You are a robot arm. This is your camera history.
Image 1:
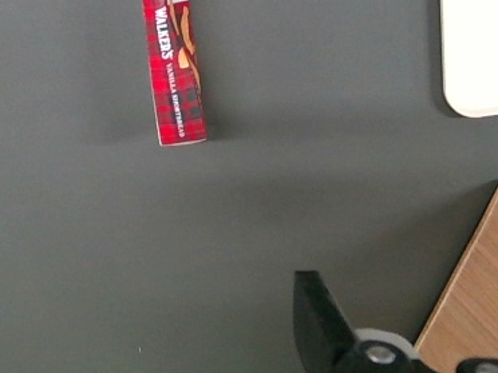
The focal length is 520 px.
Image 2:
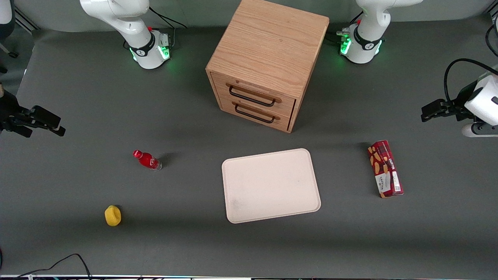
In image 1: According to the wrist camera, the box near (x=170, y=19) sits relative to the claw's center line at 3.2 inches up.
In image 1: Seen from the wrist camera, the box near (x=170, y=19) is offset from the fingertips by 0.4 inches to the right.
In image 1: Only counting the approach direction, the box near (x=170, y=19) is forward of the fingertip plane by 11.0 inches.
